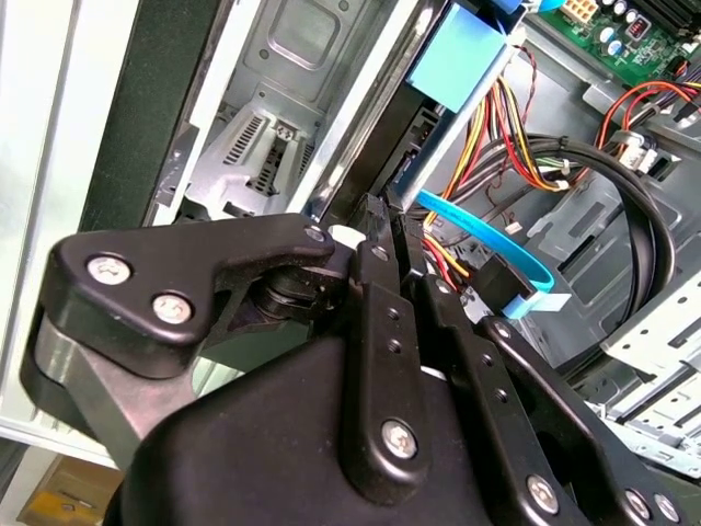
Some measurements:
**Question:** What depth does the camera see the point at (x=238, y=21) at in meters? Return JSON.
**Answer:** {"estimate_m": 0.121}

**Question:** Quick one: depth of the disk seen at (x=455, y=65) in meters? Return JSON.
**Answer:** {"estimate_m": 0.137}

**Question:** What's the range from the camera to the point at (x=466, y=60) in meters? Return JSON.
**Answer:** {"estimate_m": 0.137}

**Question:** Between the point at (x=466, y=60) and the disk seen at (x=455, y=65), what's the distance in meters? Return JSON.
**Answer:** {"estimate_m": 0.004}

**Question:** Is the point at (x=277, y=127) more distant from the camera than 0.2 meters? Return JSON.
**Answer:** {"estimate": true}

